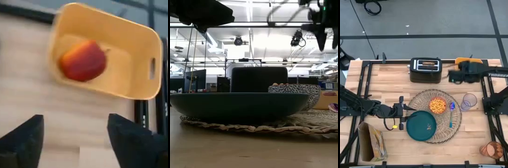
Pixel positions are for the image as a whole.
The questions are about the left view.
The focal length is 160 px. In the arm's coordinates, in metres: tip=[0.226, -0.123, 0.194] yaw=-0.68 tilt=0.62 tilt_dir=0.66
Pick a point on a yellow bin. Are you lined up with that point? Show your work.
Yellow bin: at (131, 64)
Spot straight below the gripper: (51, 125)
Gap right in the image: about 0.176 m
Gap up in the image: about 0.134 m
Image right, in the arm's axes = (cos(yaw), sin(yaw)) = (cos(-0.68), sin(-0.68)) = (0.778, -0.629)
Image up, in the arm's axes = (-sin(yaw), cos(yaw)) = (0.629, 0.778)
Move = gap right * image right + gap up * image up = 0.176 * (0.778, -0.629) + 0.134 * (0.629, 0.778) = (0.221, -0.006) m
Target = tip + move = (0.226, -0.123) + (0.221, -0.006) = (0.447, -0.129) m
Length of the move = sqrt(0.221^2 + (-0.006)^2) = 0.221 m
Lined up (within 0.02 m)? 0.221 >= 0.02, so no
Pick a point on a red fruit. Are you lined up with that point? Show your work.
Red fruit: at (83, 60)
Spot straight below the gripper: (51, 125)
Gap right in the image: about 0.049 m
Gap up in the image: about 0.111 m
Image right, in the arm's axes = (cos(yaw), sin(yaw)) = (cos(-0.68), sin(-0.68)) = (0.778, -0.629)
Image up, in the arm's axes = (-sin(yaw), cos(yaw)) = (0.629, 0.778)
Move = gap right * image right + gap up * image up = 0.049 * (0.778, -0.629) + 0.111 * (0.629, 0.778) = (0.108, 0.056) m
Target = tip + move = (0.226, -0.123) + (0.108, 0.056) = (0.334, -0.067) m
Length of the move = sqrt(0.108^2 + 0.056^2) = 0.122 m
Lined up (within 0.02 m)? 0.122 >= 0.02, so no
